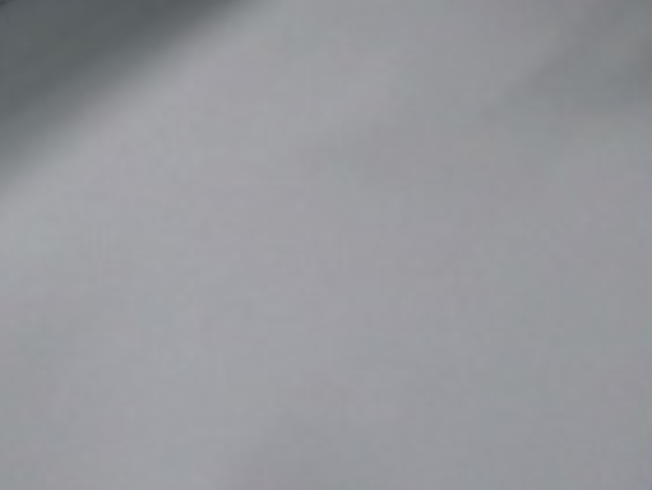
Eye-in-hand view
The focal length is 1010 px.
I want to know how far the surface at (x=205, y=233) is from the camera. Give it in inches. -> About 9.2 inches
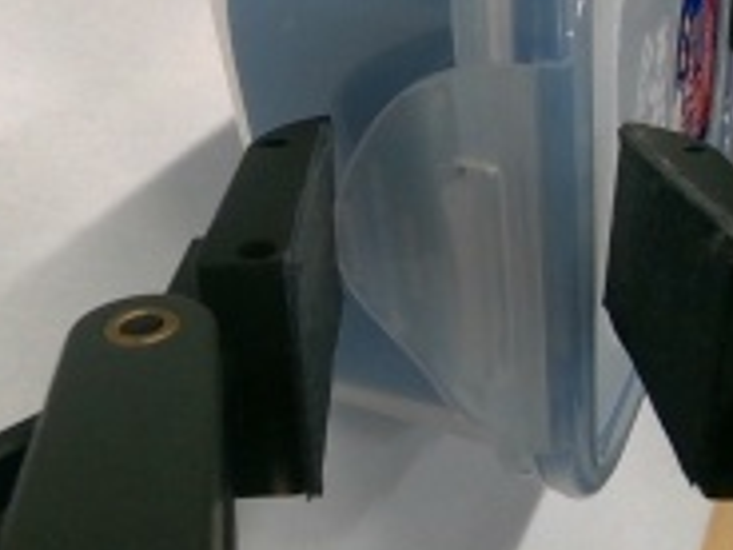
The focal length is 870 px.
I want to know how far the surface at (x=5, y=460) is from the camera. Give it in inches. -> About 2.9 inches
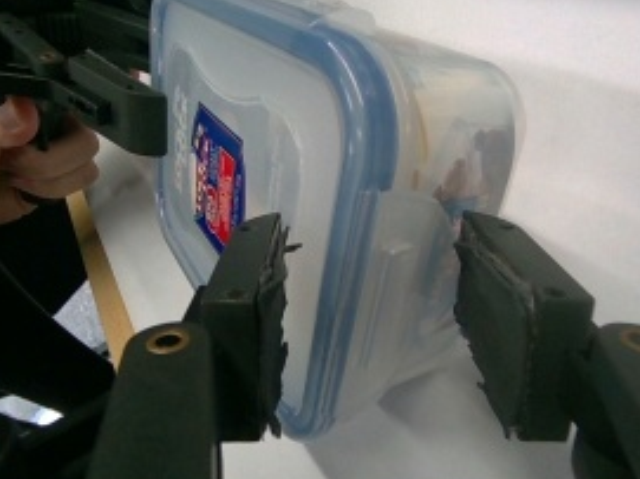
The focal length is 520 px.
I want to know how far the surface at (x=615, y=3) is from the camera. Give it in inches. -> About 6.5 inches
